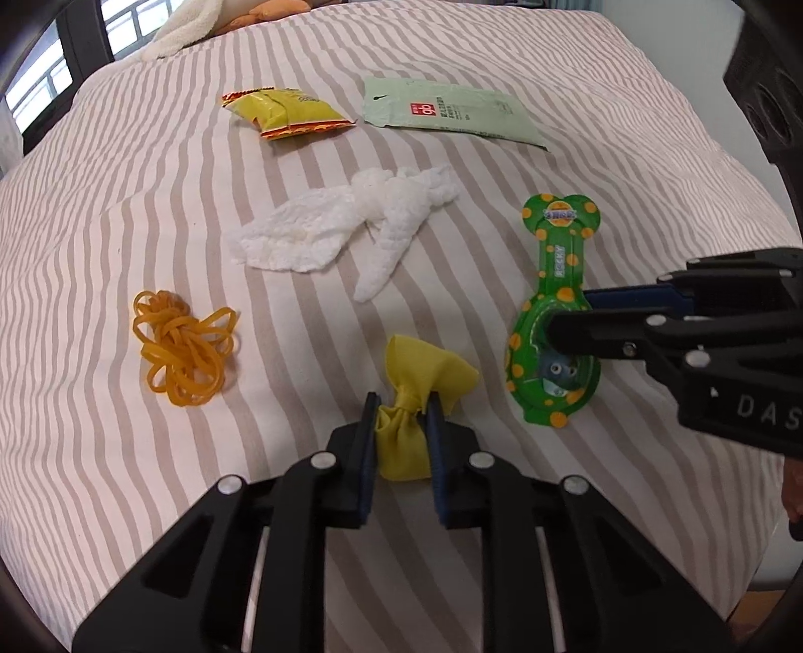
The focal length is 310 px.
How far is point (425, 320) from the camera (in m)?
0.134
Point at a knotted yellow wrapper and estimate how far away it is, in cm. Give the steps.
Location: (419, 368)
Edge pixels: (388, 480), (438, 347)
Size in the image = sqrt((438 - 388)**2 + (480 - 347)**2) = 142 px
Real size ~ 5.3 cm
Depth = focal length * real size / size in the image = 310 * 5.3 / 142 = 11.6 cm
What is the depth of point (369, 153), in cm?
16.6
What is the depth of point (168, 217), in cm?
14.1
